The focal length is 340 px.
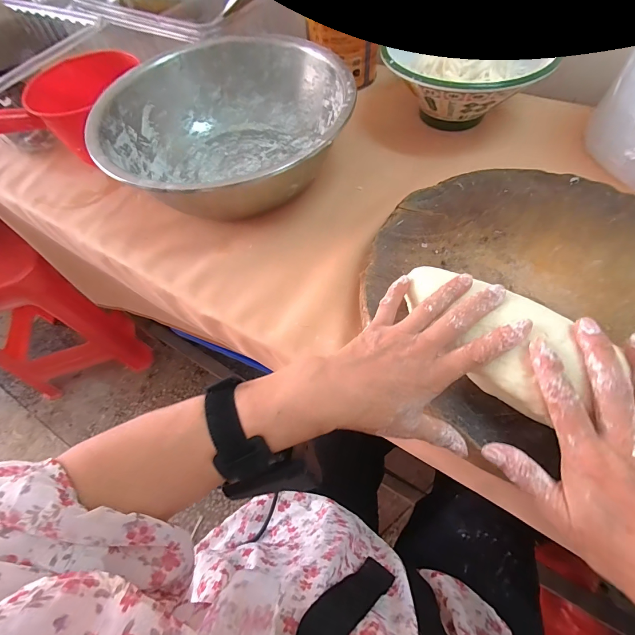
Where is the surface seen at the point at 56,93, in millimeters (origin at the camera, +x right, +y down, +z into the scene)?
(-422, -363, 543)

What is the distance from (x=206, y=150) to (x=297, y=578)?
23.31 inches

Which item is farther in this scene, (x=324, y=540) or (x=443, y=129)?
(x=443, y=129)

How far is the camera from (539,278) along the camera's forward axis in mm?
337

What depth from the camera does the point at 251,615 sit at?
172mm

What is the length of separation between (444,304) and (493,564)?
14.33 inches

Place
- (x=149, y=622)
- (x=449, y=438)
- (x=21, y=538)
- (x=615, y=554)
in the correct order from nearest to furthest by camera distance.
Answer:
(x=149, y=622), (x=21, y=538), (x=615, y=554), (x=449, y=438)

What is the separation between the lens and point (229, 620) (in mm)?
164

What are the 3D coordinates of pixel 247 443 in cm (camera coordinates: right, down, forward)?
(-4.6, 8.3, 22.2)

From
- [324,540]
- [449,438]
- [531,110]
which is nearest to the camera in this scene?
[449,438]

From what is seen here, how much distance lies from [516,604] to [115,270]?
2.156ft

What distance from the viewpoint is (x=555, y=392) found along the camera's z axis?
22.3 cm

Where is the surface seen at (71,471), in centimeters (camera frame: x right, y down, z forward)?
(-15.2, 9.5, 20.7)

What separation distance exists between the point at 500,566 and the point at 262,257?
1.584ft

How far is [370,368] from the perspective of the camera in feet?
0.793

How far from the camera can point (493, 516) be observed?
454 millimetres

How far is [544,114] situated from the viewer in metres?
0.518

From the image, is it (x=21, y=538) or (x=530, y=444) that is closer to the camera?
(x=21, y=538)

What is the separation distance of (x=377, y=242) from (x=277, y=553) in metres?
0.343

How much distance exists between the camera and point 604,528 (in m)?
0.194

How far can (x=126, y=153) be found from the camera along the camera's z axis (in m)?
0.476

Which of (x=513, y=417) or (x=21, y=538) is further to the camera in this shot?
(x=513, y=417)

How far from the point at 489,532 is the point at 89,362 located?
1.222 m
